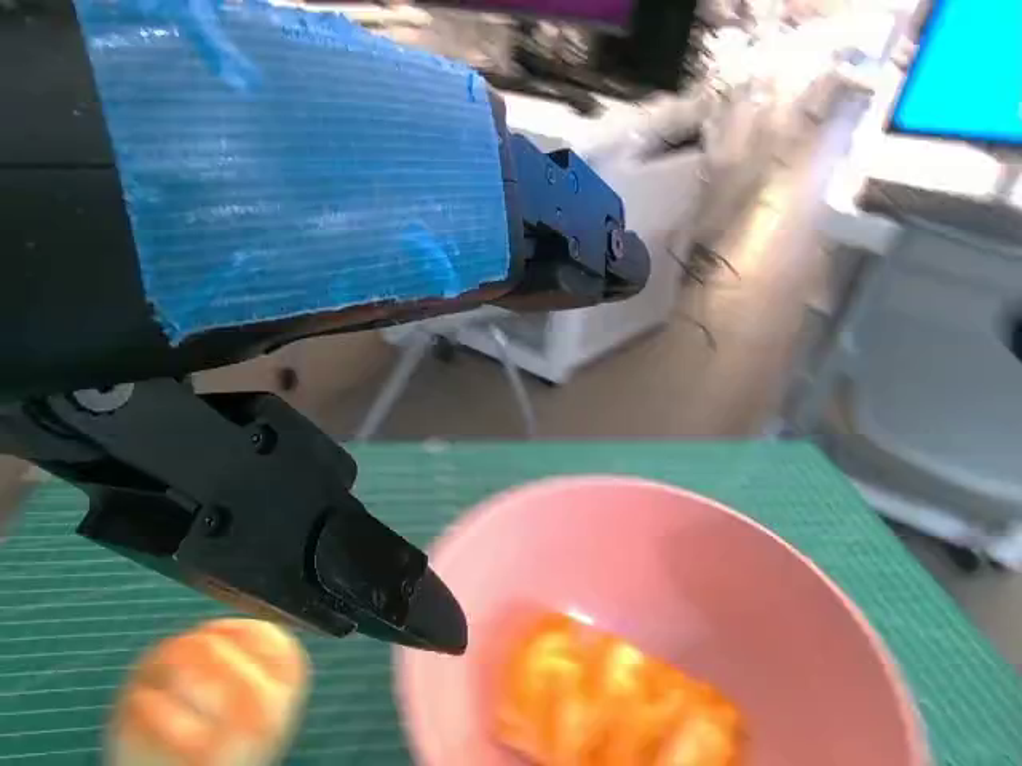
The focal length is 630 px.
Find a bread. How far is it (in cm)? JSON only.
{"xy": [214, 698], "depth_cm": 25.1}
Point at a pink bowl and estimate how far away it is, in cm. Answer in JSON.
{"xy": [647, 559], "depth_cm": 32.5}
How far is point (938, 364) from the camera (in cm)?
86.8
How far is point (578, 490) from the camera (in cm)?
31.2
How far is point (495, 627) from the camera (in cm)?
29.7
